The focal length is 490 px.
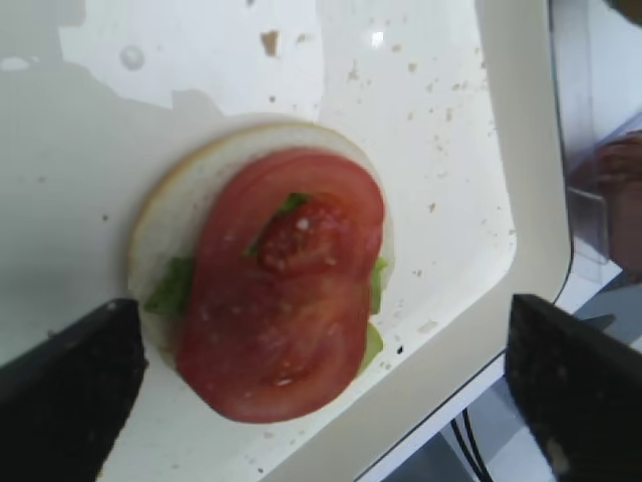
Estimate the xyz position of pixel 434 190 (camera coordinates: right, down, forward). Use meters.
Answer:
(0.047, -0.012, 0.205)

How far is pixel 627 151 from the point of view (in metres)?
0.211

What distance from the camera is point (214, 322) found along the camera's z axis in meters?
0.143

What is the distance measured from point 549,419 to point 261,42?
12.2 centimetres

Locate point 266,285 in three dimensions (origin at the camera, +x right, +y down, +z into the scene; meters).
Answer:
(-0.017, 0.020, 0.146)

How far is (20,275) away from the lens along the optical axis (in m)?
0.138

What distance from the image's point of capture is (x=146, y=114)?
0.455 ft

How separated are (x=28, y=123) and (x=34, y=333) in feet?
0.205

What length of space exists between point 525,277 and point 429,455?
18.9cm

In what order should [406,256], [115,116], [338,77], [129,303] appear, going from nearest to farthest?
1. [129,303]
2. [115,116]
3. [338,77]
4. [406,256]

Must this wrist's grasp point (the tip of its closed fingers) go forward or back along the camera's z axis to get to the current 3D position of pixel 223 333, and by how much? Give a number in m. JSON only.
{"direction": "forward", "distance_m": 0.023}

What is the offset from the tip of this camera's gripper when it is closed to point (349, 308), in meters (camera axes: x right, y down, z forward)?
(0.008, 0.002, 0.040)

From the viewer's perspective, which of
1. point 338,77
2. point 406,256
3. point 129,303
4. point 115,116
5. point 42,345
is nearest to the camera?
point 42,345

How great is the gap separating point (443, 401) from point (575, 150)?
0.399ft

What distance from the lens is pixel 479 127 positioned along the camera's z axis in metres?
0.205

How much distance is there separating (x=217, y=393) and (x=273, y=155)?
7.4cm

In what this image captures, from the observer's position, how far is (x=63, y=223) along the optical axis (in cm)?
13.9

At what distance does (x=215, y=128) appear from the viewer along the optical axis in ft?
0.491

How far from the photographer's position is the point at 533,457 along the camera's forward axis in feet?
1.604

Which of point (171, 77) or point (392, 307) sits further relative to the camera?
point (392, 307)

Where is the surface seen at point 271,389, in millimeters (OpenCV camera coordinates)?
(-16, 54, 157)

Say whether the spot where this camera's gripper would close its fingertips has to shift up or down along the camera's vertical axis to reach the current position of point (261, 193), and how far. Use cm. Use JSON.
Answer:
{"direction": "up", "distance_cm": 3.5}

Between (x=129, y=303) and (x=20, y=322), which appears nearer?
(x=129, y=303)

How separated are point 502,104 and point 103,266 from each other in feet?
0.525

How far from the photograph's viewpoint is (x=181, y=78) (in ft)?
0.458

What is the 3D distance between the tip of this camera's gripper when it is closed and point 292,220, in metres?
0.038
